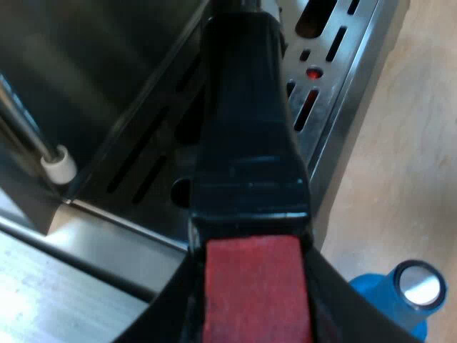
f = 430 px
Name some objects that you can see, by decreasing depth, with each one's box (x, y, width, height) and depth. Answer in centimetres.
metal drip tray: [74, 0, 335, 249]; 23.6 cm
stainless steel espresso machine: [0, 0, 409, 302]; 23.4 cm
blue cylindrical object: [351, 260, 96, 81]; 19.6 cm

